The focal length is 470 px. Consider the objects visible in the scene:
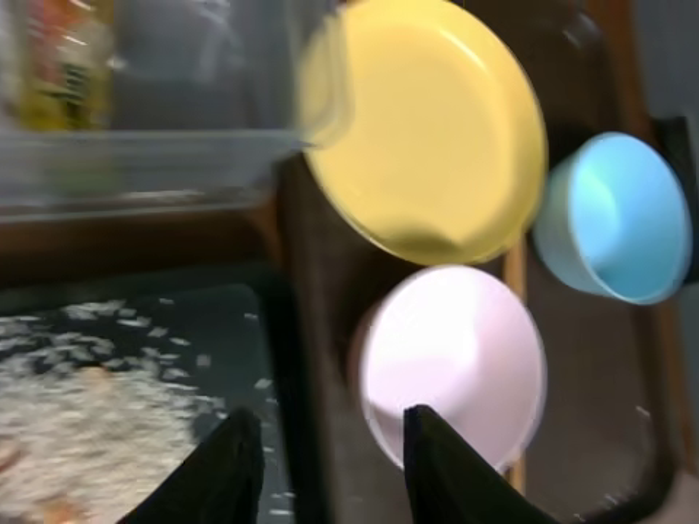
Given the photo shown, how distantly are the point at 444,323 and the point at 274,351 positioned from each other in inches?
4.37

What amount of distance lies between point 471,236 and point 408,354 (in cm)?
9.3

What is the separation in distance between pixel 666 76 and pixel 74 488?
526mm

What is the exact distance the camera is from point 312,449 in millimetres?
253

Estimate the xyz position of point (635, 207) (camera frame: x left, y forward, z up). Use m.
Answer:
(-0.223, 0.377, 0.043)

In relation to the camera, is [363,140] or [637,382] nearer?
[363,140]

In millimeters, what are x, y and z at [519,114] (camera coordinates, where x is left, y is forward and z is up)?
(-123, 350, 108)

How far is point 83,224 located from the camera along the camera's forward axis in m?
0.237

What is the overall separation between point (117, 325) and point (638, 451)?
392 mm

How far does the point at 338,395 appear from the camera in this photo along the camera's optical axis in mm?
282

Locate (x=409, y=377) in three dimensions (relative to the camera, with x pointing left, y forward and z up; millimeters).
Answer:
(-38, 302, -73)

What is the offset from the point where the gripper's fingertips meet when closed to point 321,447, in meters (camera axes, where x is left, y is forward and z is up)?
(0.010, 0.155, -0.065)

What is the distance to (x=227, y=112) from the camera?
0.275 meters

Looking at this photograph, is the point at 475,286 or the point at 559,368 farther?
the point at 559,368

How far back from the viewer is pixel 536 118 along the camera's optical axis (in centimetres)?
34.6

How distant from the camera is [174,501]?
60 mm

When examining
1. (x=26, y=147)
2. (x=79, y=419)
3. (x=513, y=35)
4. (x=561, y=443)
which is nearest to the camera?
(x=26, y=147)

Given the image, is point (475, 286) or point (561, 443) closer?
point (475, 286)

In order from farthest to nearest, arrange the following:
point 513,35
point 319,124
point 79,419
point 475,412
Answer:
1. point 513,35
2. point 475,412
3. point 79,419
4. point 319,124

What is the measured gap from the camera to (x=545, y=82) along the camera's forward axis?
0.388 meters

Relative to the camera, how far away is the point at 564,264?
0.330m

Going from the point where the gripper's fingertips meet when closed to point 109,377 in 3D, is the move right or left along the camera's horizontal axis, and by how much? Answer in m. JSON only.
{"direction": "left", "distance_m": 0.115}

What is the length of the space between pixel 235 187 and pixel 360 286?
0.318 feet

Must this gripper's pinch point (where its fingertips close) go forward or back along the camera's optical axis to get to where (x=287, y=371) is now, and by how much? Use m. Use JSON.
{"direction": "forward", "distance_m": 0.166}

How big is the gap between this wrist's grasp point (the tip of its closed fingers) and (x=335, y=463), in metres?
0.200

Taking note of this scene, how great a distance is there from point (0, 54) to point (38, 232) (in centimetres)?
8.2

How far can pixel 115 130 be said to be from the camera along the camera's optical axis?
0.248 meters
